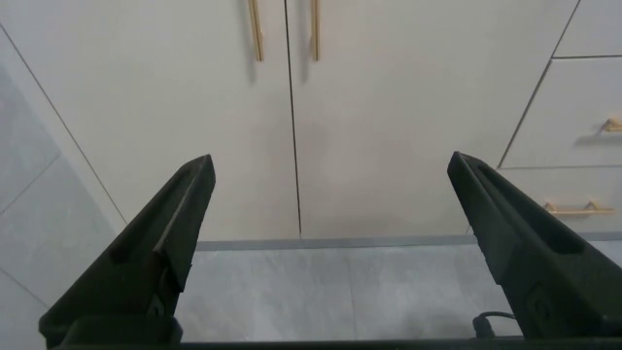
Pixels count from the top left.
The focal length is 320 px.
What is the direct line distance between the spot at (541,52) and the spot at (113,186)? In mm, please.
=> about 783 mm
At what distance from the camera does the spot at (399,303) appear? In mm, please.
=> about 765 mm
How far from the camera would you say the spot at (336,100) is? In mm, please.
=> about 514 mm
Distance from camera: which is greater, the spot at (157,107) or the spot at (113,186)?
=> the spot at (113,186)
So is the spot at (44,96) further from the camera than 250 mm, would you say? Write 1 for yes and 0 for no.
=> 1
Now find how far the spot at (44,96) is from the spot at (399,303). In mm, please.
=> about 819 mm
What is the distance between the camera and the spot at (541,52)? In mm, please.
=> about 466 mm
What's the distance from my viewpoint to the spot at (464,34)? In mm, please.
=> about 448 mm
